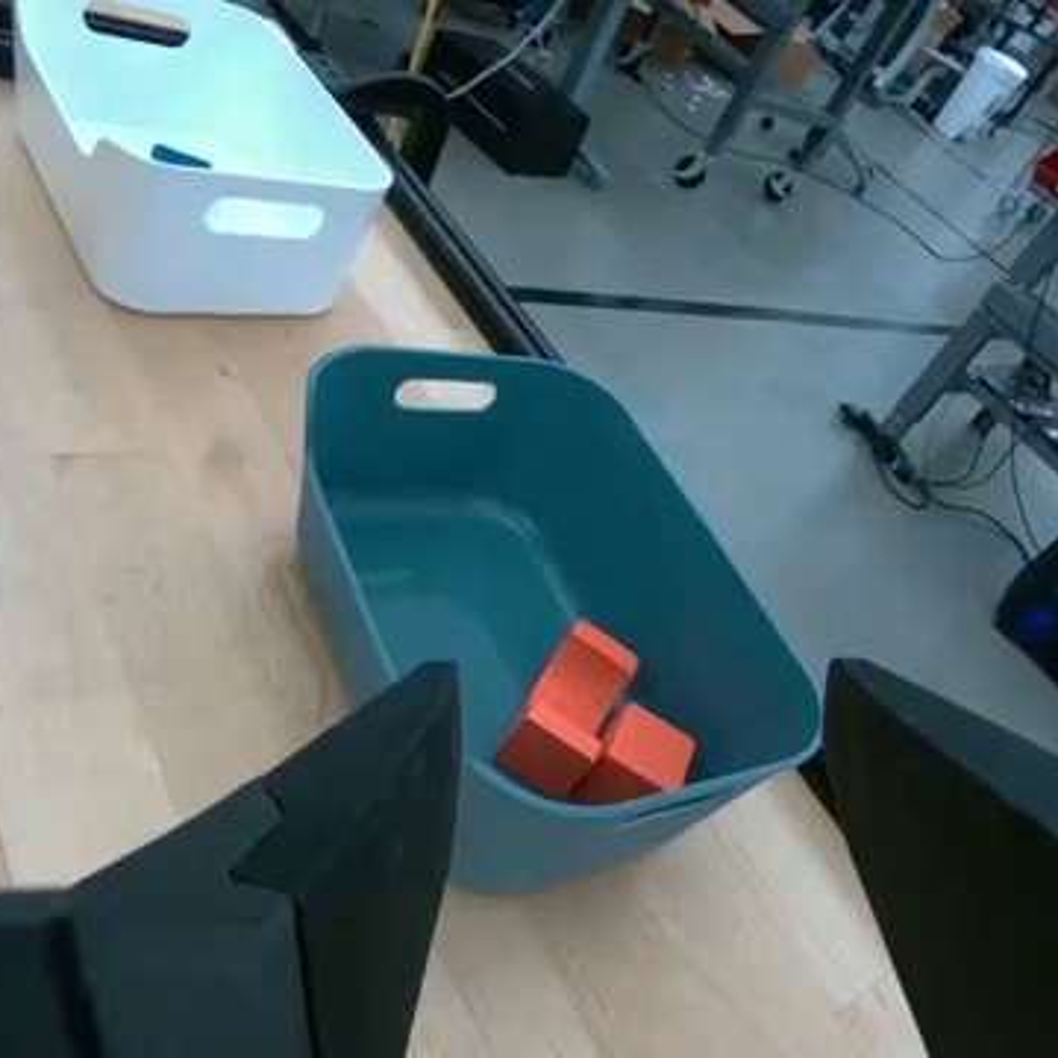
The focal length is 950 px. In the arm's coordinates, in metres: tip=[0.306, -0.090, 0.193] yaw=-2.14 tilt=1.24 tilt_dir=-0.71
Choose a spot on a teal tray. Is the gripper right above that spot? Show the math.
Teal tray: pixel (389, 559)
Going straight down, the gripper lands: below the picture
Gap right in the picture ~ 0.001 m
Gap up in the picture ~ 0.226 m
Picture right, in the arm's axes = (cos(yaw), sin(yaw)) = (cos(-2.14), sin(-2.14)) = (-0.539, -0.842)
Picture up, in the arm's axes = (-sin(yaw), cos(yaw)) = (0.842, -0.539)
Move = gap right * picture right + gap up * picture up = 0.001 * (-0.539, -0.842) + 0.226 * (0.842, -0.539) = (0.190, -0.123) m
New position = tip + move = (0.306, -0.090) + (0.190, -0.123) = (0.496, -0.213) m
Length of the move = sqrt(0.190**2 + (-0.123)**2) = 0.226 m
Lined up (within 0.02 m)? 0.226 >= 0.02, so no
